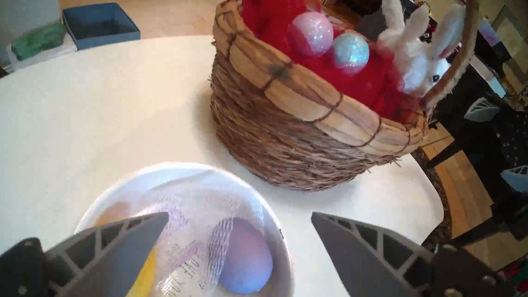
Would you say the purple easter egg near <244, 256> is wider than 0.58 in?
Yes.

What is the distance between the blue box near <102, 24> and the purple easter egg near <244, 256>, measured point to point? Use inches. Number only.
62.3

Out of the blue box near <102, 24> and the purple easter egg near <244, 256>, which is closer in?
purple easter egg

